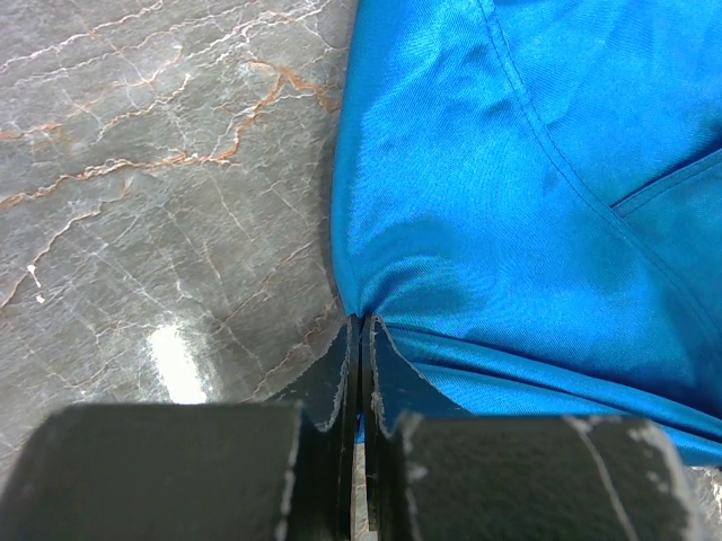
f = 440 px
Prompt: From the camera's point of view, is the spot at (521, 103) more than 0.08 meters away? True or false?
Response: true

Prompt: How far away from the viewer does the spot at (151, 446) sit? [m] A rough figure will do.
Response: 0.03 meters

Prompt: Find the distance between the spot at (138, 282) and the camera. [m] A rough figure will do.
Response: 0.14 meters

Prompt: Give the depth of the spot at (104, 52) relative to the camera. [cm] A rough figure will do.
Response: 14 centimeters

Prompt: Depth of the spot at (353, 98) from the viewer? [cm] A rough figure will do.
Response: 15 centimeters

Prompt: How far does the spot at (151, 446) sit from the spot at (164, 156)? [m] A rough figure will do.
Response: 0.13 meters

